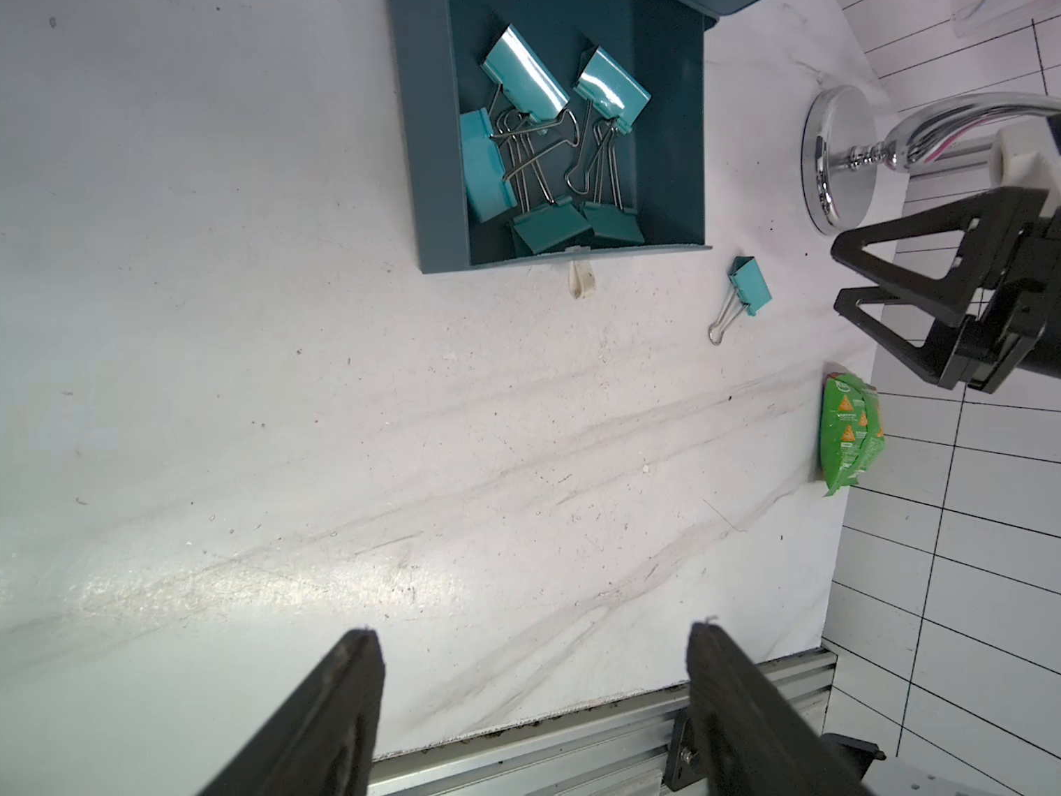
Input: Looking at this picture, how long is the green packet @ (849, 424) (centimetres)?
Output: 13.9 centimetres.
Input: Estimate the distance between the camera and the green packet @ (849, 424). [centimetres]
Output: 57.6 centimetres.
